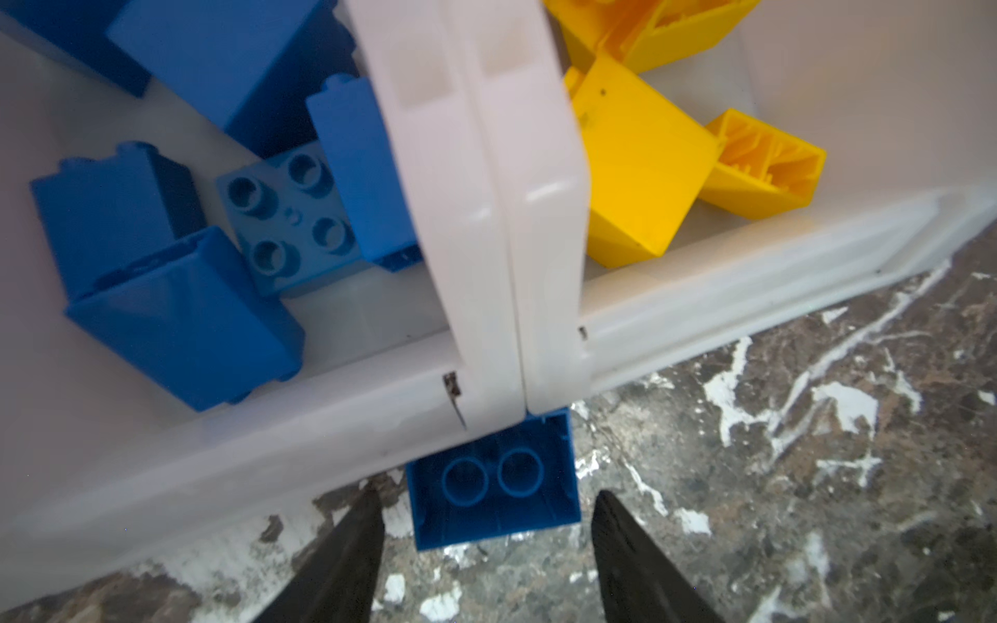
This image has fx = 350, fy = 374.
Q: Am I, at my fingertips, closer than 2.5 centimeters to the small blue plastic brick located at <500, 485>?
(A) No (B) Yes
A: B
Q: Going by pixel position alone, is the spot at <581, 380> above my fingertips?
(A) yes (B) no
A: A
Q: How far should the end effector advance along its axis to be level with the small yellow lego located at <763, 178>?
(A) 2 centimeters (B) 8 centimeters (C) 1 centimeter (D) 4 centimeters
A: D
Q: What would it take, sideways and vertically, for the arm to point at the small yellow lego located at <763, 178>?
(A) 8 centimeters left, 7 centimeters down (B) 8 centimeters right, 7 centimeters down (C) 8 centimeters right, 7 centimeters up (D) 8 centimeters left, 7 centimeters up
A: C
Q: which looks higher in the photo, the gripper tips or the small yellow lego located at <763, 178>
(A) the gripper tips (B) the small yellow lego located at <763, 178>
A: B
